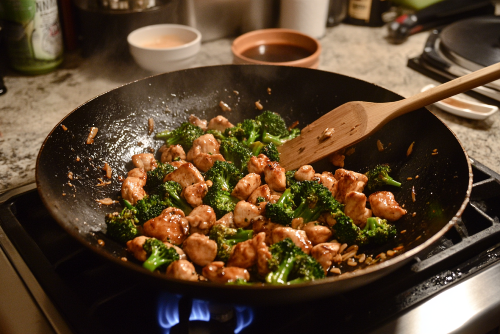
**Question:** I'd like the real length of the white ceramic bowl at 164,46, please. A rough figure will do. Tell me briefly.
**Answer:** I'd guess 9 cm.

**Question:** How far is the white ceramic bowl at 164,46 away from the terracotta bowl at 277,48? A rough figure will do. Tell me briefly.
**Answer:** Just about 14 cm.

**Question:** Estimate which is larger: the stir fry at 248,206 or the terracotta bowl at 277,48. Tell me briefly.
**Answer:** The stir fry is physically larger.

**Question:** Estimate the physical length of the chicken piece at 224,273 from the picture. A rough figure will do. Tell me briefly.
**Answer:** Estimated 3 cm.

